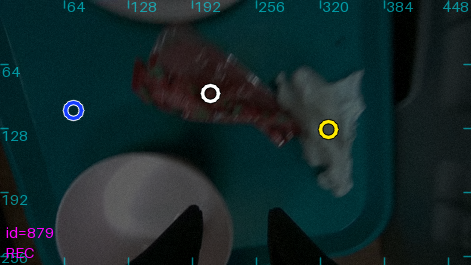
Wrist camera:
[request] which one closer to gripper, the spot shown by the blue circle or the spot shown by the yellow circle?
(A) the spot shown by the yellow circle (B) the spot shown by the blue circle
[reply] A
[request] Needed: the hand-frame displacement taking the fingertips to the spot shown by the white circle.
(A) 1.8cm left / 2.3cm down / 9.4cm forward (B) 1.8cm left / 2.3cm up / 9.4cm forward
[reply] B
